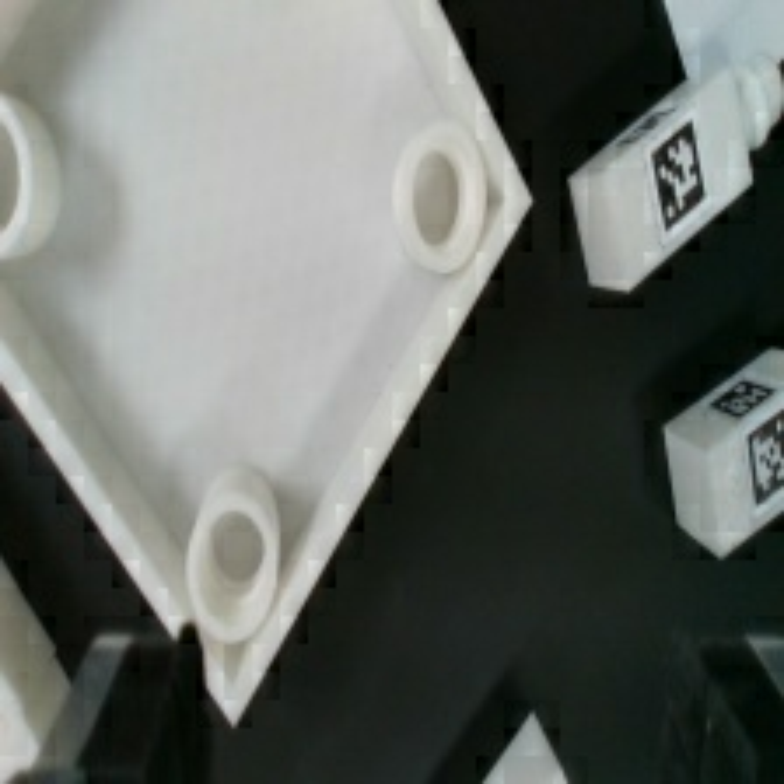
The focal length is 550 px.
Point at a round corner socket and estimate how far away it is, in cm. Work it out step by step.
Position in the image: (439, 194)
Opposite edges: (393, 199), (484, 199)
Size in pixels = 484 − 393 = 91 px
Physical size ≈ 3.5 cm
Distance = focal length × physical size ÷ size in pixels = 550 × 3.5 ÷ 91 = 21.2 cm
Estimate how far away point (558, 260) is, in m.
0.254
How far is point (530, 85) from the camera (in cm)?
24.5
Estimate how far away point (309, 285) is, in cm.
23.2
